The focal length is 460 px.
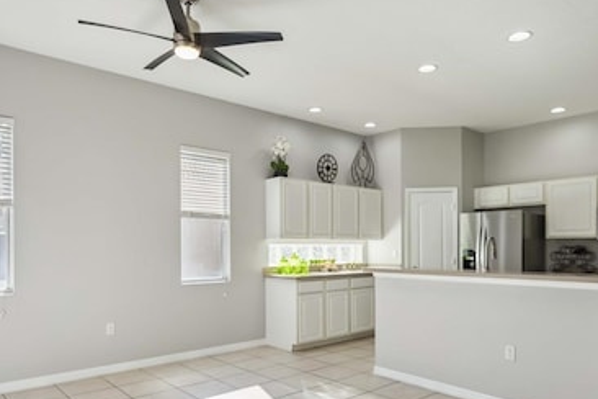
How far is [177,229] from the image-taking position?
514cm

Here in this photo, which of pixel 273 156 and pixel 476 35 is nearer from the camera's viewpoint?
pixel 476 35

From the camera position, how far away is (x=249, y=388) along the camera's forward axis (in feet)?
13.4

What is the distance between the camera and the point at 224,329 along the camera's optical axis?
5472 millimetres

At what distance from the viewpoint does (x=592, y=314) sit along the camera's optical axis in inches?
129

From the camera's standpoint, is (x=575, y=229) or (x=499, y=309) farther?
(x=575, y=229)

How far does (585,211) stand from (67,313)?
6051 millimetres

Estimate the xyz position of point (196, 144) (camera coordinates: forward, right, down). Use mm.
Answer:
(5406, -1191, -611)

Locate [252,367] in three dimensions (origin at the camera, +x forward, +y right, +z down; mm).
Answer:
(4808, -508, 1817)

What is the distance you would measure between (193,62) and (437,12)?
7.35 ft

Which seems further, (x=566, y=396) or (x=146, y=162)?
(x=146, y=162)

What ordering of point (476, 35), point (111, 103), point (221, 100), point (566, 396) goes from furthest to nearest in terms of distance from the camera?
point (221, 100)
point (111, 103)
point (476, 35)
point (566, 396)

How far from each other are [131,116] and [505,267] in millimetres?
4920

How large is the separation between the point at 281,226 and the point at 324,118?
5.57 feet

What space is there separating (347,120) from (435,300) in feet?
10.6

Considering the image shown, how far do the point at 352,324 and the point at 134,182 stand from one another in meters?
3.38

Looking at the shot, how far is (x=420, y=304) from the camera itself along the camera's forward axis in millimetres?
4248

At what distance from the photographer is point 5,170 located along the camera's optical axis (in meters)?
4.08

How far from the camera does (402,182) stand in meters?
7.00

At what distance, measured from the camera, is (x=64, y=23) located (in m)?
3.75

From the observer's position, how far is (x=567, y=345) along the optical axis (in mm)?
3356

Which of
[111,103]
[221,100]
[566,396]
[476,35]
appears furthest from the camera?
[221,100]

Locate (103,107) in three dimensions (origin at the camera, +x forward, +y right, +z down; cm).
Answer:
(471, -197, -91)
